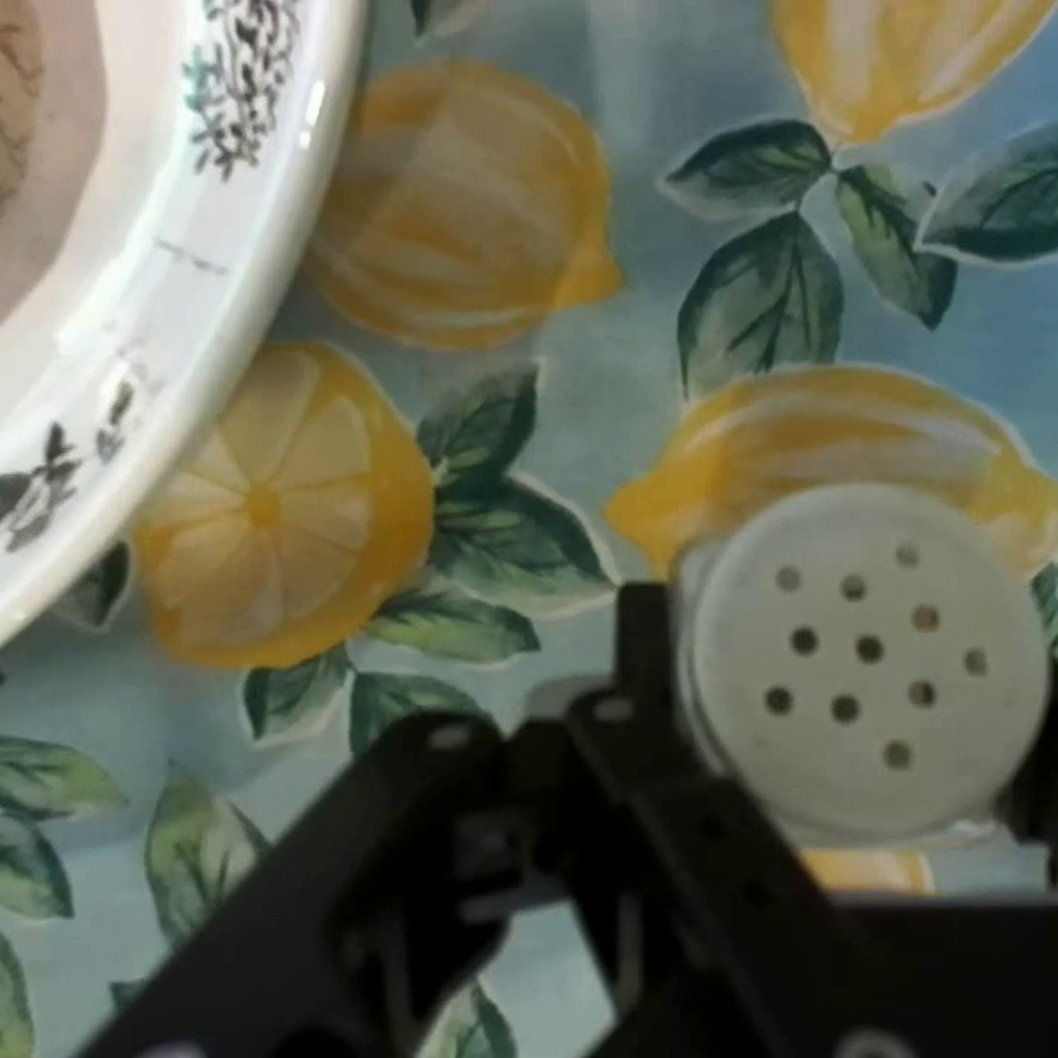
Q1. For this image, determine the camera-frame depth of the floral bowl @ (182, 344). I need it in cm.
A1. 18.5 cm

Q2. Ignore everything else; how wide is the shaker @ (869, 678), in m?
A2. 0.047 m

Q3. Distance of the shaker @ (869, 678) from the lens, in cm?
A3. 13.6 cm

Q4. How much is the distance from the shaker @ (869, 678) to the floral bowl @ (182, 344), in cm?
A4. 12.8 cm

